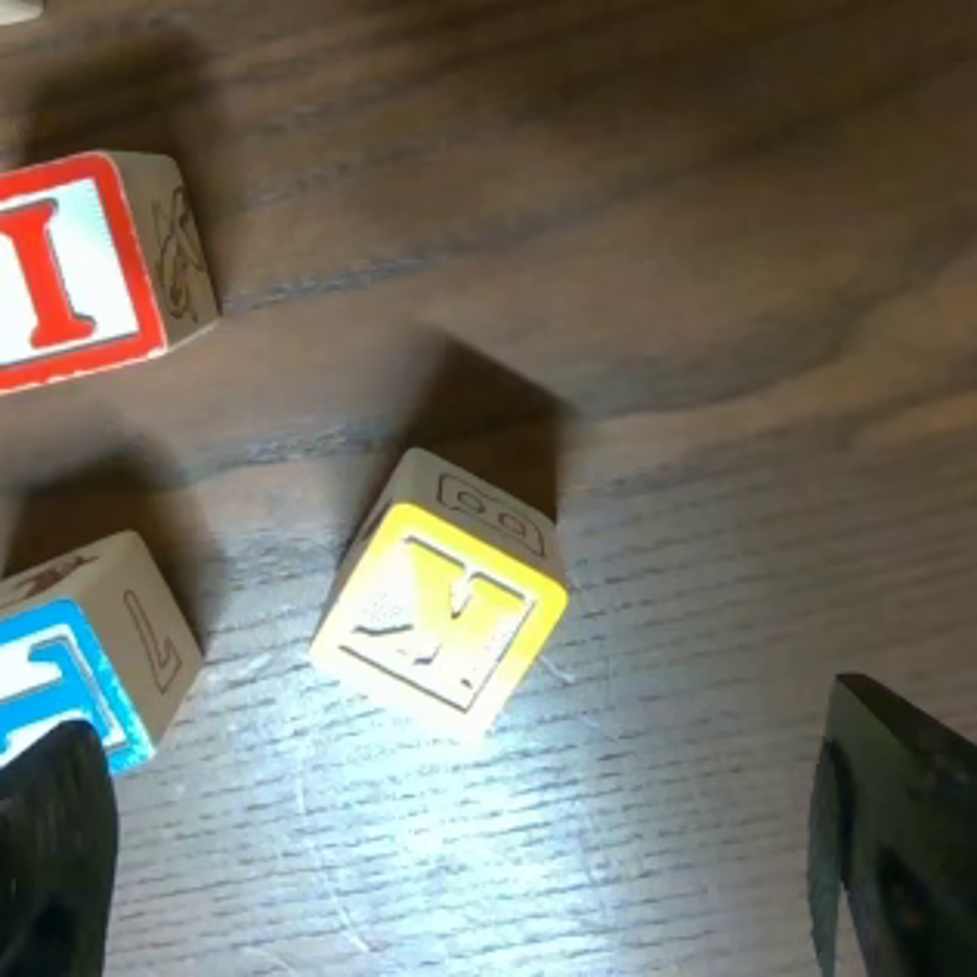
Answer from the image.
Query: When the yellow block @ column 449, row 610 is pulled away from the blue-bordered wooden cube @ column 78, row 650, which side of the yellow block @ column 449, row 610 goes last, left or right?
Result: left
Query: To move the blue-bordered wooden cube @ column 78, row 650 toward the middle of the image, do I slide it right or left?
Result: right
